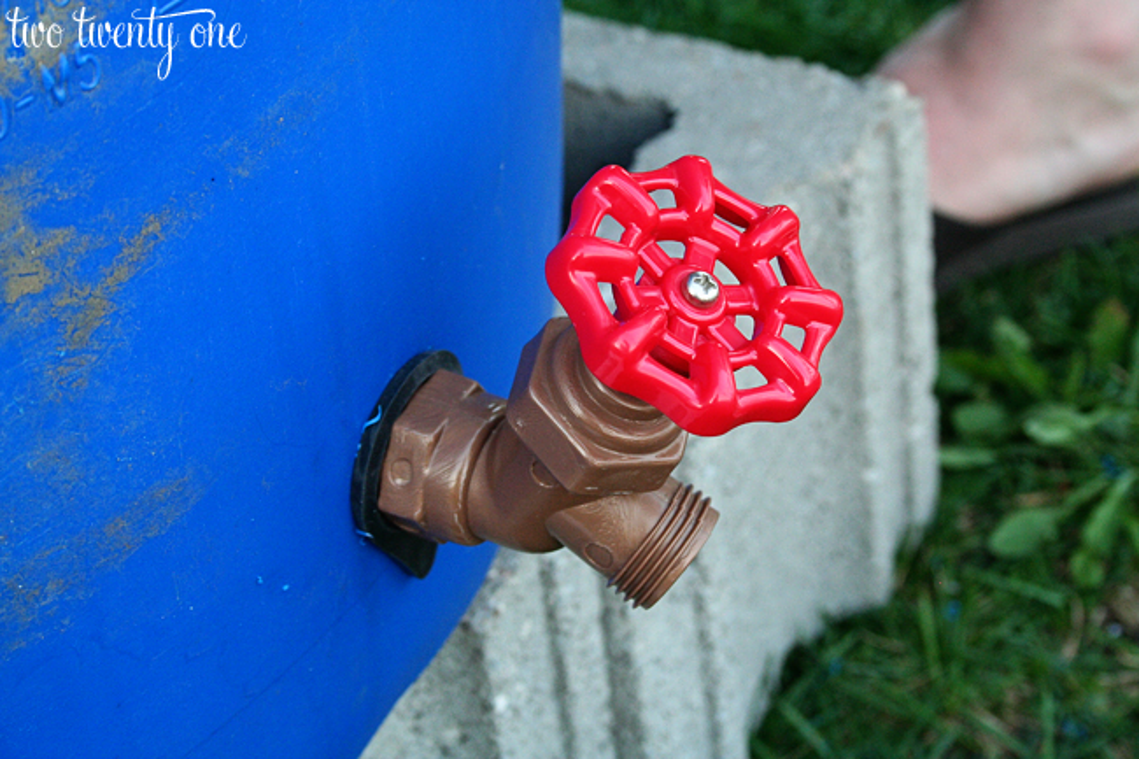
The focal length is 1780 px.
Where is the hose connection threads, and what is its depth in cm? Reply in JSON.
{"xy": [666, 547], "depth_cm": 36.2}
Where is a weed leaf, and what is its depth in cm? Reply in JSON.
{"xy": [1025, 532], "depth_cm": 66.6}
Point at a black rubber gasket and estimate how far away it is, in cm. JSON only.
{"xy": [374, 465], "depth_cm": 36.2}
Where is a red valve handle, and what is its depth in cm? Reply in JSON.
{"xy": [693, 297], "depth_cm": 31.5}
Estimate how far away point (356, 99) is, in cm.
33.2
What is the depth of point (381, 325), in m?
0.354
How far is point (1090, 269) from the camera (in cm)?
76.9
